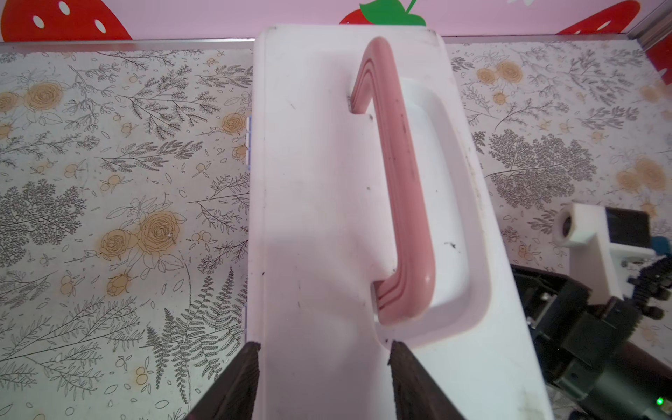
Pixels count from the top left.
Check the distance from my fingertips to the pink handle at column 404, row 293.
approximately 4.0 cm
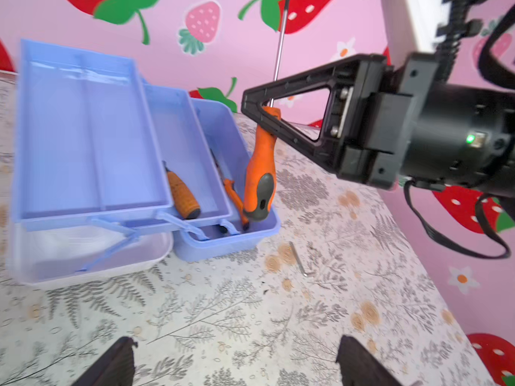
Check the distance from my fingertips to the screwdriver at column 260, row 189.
approximately 12.2 cm
